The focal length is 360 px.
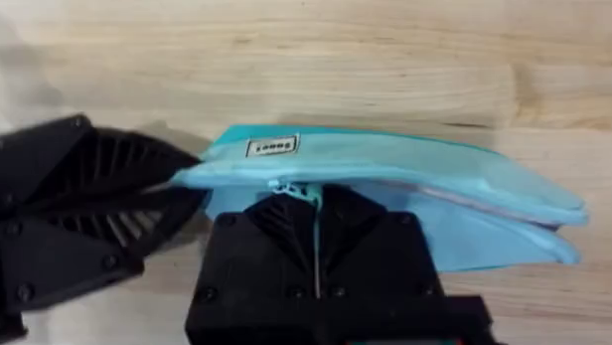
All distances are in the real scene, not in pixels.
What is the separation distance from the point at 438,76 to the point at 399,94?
31 mm

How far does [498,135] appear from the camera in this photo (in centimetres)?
25.7

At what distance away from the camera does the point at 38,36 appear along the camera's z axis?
0.277 m

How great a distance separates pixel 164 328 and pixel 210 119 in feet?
0.518

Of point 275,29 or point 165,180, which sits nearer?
point 165,180

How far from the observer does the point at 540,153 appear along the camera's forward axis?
25.5 cm

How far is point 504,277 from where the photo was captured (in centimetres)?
25.9

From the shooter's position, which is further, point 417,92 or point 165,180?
point 417,92

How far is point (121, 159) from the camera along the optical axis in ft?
0.637

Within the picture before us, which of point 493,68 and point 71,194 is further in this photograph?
point 493,68

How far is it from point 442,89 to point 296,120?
4.24 inches

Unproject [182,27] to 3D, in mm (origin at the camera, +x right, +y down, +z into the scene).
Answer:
(-92, -108, 270)

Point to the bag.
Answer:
(408, 171)

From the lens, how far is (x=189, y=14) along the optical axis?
0.885 feet

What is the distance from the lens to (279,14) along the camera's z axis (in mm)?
266

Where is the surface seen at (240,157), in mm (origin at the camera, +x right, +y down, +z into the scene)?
(-35, -8, 198)

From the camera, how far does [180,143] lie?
0.271 m

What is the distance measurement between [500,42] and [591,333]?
0.218 m
